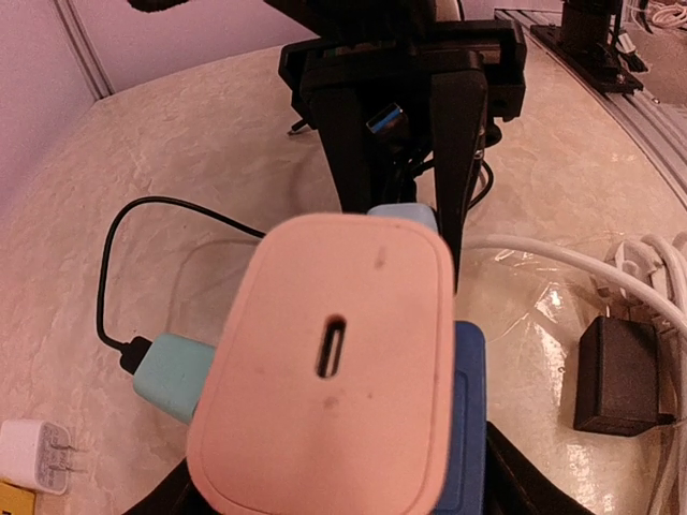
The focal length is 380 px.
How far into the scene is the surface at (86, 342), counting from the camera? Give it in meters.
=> 0.210m
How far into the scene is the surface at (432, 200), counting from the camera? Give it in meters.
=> 0.244m
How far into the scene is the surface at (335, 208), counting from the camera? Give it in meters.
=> 0.251m
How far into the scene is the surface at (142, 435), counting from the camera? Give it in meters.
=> 0.167m
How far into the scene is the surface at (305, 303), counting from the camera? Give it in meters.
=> 0.064m
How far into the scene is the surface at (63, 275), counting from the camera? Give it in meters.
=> 0.257m
